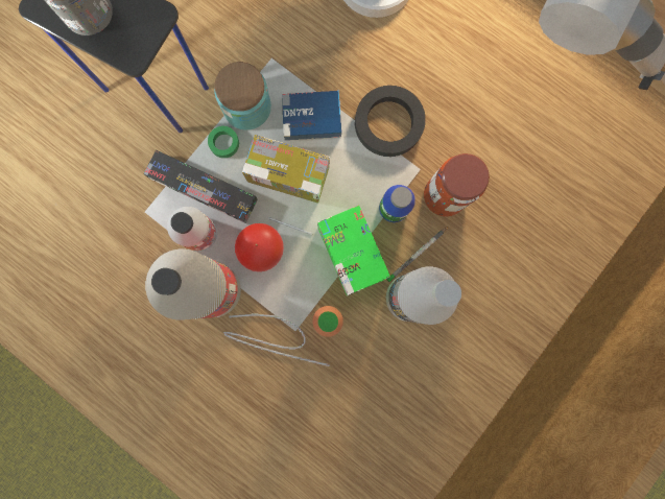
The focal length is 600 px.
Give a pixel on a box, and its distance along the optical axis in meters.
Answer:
[353, 250], 0.921 meters

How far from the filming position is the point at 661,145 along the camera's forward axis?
101.7cm

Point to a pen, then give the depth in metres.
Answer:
(417, 254), 0.984 metres

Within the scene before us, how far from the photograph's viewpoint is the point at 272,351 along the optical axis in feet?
3.168

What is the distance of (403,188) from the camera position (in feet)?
2.945

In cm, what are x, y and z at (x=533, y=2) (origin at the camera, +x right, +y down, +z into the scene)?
(34.9, -42.8, 103.8)

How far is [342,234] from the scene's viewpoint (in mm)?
923

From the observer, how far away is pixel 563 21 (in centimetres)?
73.2

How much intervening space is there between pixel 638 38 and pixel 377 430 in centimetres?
66.7

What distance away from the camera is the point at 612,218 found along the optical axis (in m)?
1.003

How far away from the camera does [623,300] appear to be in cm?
109.9

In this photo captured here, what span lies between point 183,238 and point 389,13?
1.706ft

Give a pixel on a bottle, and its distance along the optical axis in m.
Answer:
[191, 286], 0.704 m

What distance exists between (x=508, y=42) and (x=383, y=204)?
37.8 cm

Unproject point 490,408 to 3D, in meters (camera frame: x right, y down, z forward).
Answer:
(0.250, 0.252, 0.969)

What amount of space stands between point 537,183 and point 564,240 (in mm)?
104

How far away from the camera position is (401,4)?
1.012m

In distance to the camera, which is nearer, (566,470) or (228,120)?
(566,470)
